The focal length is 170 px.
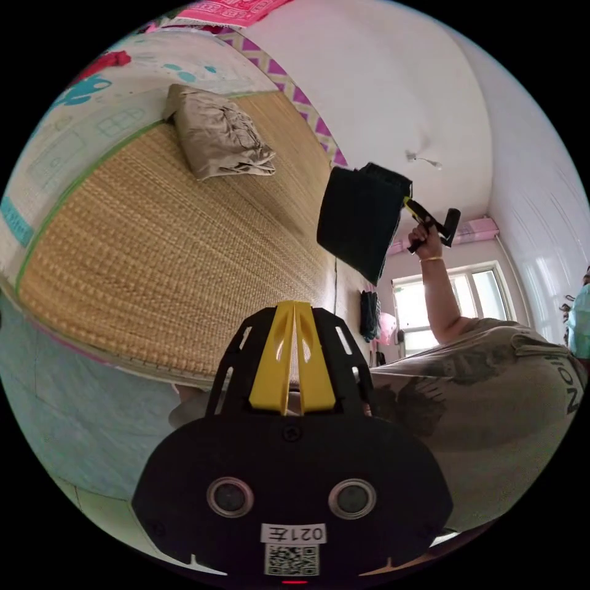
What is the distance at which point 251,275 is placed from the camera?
0.48 m

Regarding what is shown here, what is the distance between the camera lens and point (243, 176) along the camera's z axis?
1.640 feet

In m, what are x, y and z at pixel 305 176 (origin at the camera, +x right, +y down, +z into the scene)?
(0.059, -0.815, 0.972)

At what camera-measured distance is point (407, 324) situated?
8.050ft

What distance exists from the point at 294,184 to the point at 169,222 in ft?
2.42

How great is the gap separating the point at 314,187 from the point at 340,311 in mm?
886

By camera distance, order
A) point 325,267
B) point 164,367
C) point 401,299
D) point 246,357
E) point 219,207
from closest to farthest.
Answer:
point 246,357, point 164,367, point 219,207, point 325,267, point 401,299

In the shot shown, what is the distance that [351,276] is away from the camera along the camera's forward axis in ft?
4.89

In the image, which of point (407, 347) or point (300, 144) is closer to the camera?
point (300, 144)

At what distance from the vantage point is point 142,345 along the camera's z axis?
0.22 m

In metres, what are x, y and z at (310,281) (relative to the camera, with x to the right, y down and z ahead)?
(0.065, -0.085, 0.772)

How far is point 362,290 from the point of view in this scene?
1708 millimetres

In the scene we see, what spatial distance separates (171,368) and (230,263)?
0.28 metres

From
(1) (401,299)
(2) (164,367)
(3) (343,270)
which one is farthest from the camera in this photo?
(1) (401,299)

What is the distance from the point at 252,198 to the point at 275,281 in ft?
0.99

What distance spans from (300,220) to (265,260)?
0.38m

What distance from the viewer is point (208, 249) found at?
372 mm

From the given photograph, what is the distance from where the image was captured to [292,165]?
2.764 ft

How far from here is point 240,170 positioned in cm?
46.8

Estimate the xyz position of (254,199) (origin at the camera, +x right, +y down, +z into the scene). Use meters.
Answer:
(-0.145, -0.348, 0.532)

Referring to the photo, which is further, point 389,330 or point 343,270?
point 389,330

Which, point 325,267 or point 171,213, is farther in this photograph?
point 325,267

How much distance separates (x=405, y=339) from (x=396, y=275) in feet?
3.47
